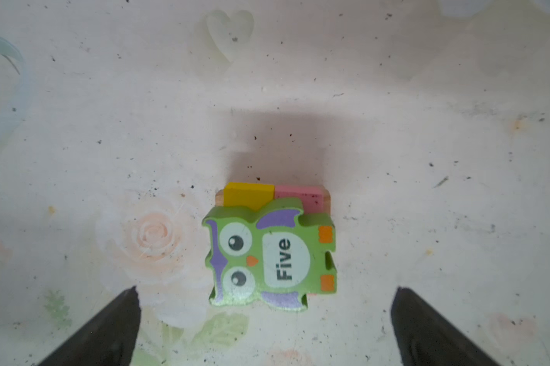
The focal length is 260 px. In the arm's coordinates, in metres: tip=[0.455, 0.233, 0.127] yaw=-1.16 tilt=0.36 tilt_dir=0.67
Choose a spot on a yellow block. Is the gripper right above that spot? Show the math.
Yellow block: at (251, 196)
Spot straight below the gripper: (271, 248)
Error right in the image ≈ -0.014 m
Error up in the image ≈ 0.021 m
Image right, in the arm's axes = (cos(yaw), sin(yaw)) = (cos(-1.16), sin(-1.16)) = (0.399, -0.917)
Image up, in the arm's axes = (-sin(yaw), cos(yaw)) = (0.917, 0.399)
Move = error right × image right + error up × image up = -0.014 × (0.399, -0.917) + 0.021 × (0.917, 0.399) = (0.014, 0.021) m
Target = tip + move = (0.455, 0.233) + (0.014, 0.021) = (0.469, 0.254) m
Length of the move = √(0.014² + 0.021²) = 0.025 m
Lined up (within 0.02 m)? 0.025 ≥ 0.02, so no
